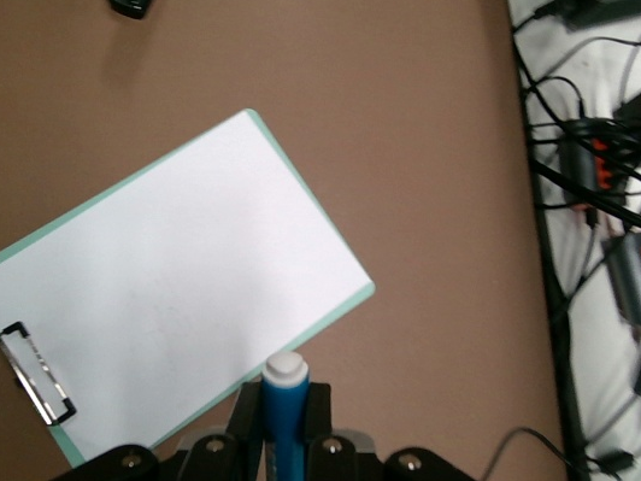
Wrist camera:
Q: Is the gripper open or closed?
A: The gripper is closed around a blue object with a white end.
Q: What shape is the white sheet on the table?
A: Rectangular
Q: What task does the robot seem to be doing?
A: Possibly drawing or writing on a clipboard
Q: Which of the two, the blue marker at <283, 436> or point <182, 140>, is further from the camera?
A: Point <182, 140> is the more distant one.
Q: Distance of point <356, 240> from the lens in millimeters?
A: Approximately 460 mm.
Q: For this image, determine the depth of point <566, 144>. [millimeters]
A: 483 mm, roughly.
